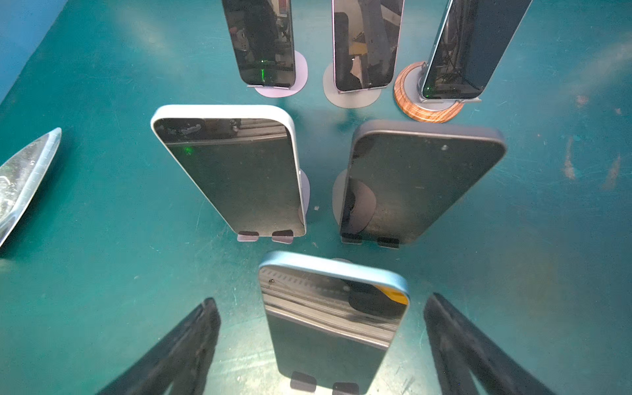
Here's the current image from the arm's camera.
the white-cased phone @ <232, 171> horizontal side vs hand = left
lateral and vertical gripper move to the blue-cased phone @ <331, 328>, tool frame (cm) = 0.9 right, 3.5 down
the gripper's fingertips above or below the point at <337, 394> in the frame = above
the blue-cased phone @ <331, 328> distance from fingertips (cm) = 3.9
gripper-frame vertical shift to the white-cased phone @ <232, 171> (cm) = 3.2 up
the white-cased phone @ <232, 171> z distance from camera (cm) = 13.5
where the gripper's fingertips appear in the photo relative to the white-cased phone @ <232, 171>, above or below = below
